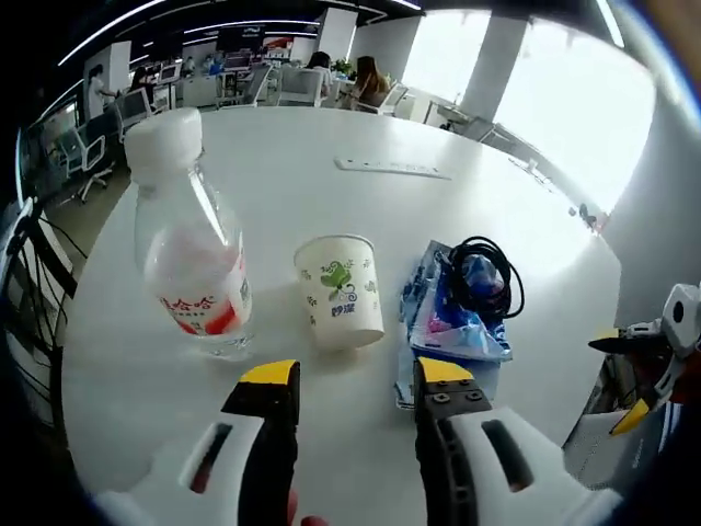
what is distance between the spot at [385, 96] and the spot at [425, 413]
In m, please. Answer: 2.57 m
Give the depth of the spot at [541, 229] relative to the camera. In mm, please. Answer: 488 mm
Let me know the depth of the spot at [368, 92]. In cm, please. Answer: 190 cm
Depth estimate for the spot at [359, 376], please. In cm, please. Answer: 17 cm
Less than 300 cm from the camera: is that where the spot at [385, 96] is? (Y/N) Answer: Y
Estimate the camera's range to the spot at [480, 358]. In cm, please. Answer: 17 cm
